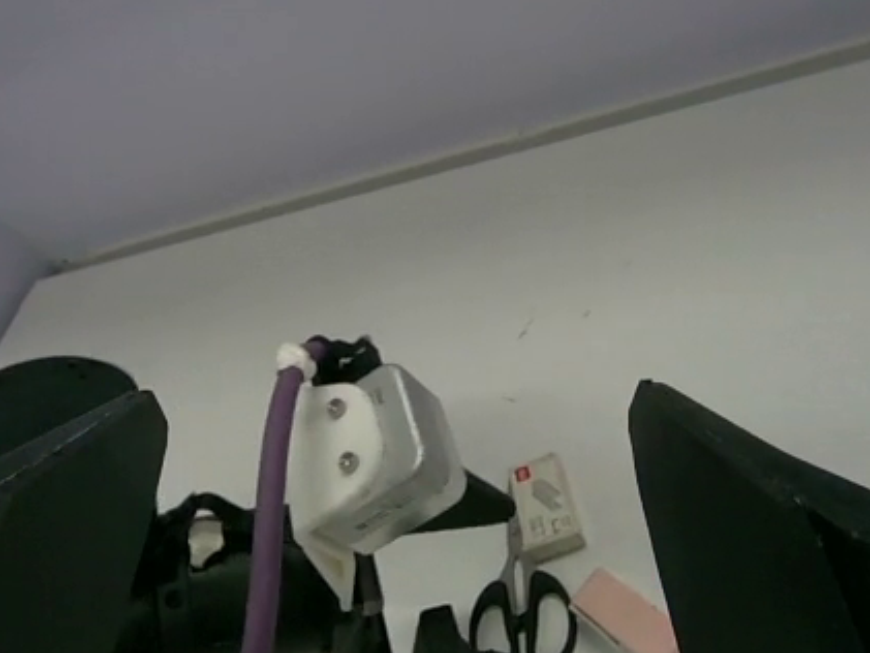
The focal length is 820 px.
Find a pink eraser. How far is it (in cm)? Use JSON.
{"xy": [606, 600], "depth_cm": 37.7}
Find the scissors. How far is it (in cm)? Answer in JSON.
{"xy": [499, 600], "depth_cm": 43.3}
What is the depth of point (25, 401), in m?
0.233
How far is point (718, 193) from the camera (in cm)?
54.5
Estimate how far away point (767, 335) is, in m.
0.460
